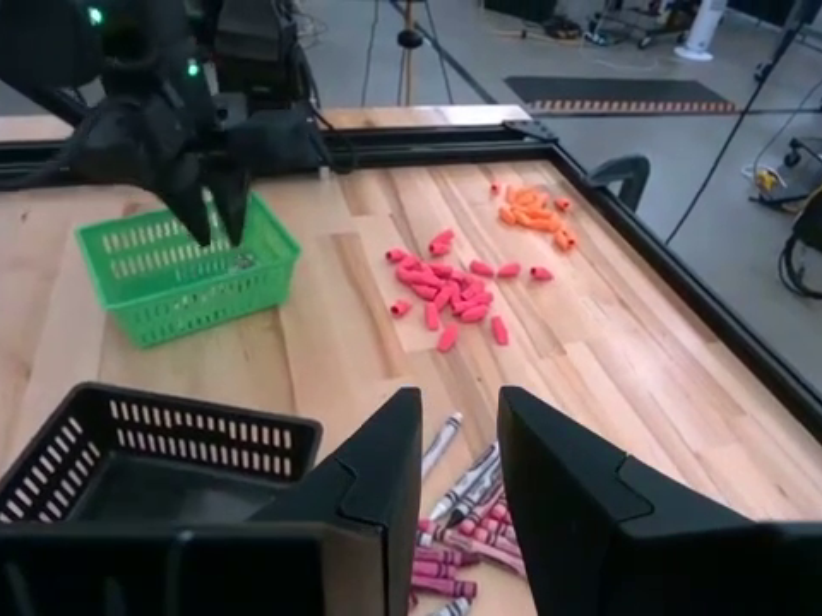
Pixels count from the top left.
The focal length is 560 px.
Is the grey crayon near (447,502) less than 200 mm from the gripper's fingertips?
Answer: Nope
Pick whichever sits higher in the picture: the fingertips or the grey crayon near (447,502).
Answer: The fingertips
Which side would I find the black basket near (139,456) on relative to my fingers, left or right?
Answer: Left
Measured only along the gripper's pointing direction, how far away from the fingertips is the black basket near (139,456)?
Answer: 207 mm
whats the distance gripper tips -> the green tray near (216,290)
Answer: 358 mm
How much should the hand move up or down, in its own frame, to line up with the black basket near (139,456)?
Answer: 158 mm down
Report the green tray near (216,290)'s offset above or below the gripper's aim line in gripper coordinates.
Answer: 77 mm down
